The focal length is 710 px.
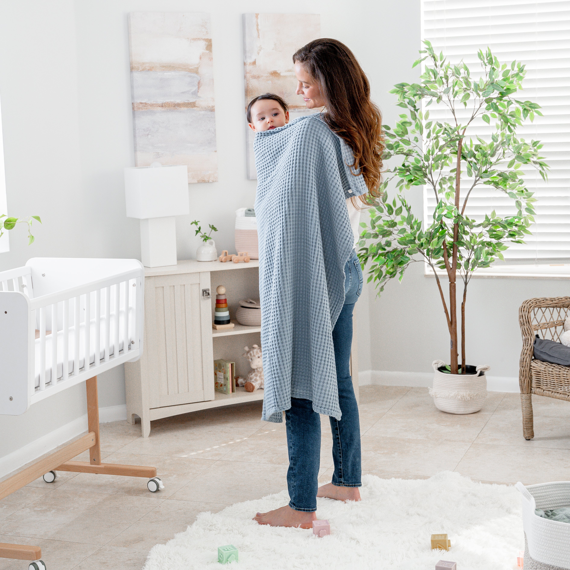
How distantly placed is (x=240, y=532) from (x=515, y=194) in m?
1.87

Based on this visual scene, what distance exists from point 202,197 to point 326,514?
1.77 m

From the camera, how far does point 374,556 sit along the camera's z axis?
1.95 metres

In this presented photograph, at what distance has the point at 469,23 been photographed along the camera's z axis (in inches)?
139

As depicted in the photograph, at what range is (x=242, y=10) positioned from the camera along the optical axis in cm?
341

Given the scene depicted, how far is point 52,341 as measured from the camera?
200 centimetres

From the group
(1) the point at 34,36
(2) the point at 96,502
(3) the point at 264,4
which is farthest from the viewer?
(3) the point at 264,4

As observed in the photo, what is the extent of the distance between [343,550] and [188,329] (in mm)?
1415

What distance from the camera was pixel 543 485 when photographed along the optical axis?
1637 millimetres

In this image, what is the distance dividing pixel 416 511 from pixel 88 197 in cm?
199

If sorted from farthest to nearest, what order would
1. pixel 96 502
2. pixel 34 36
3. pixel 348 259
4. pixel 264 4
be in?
1. pixel 264 4
2. pixel 34 36
3. pixel 96 502
4. pixel 348 259

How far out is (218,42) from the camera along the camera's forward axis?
3.38 metres

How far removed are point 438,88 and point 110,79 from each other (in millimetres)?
1579

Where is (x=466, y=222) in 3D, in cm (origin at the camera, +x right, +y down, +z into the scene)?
(81, -28, 314)

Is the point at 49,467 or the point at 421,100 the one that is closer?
the point at 49,467

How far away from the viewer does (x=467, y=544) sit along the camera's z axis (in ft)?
6.57

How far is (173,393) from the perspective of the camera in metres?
3.14

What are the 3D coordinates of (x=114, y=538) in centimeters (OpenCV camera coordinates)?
(-52, 77, 216)

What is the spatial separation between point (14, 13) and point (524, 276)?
2.60 m

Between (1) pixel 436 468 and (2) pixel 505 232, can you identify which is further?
(2) pixel 505 232

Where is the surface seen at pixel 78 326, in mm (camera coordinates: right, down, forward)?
(-613, 123, 2098)

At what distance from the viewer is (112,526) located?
88.4 inches

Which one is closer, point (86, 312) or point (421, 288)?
point (86, 312)
